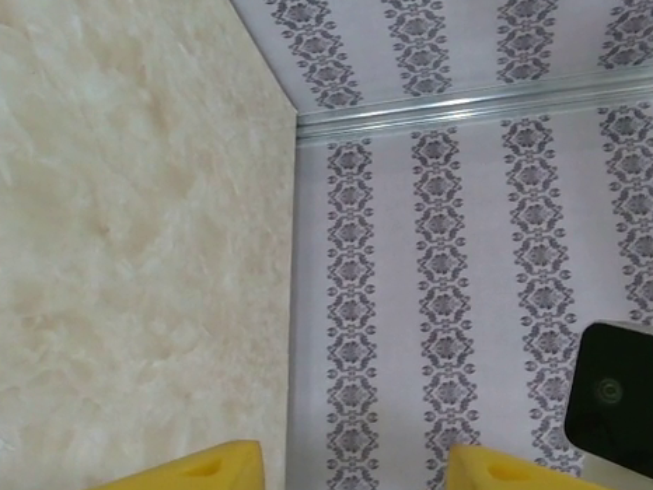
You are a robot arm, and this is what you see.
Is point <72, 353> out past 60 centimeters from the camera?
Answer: no
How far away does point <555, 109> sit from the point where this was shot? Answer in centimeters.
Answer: approx. 80 centimeters
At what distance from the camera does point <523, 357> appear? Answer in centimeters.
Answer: approx. 70 centimeters
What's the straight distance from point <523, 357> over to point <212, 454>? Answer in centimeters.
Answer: approx. 68 centimeters
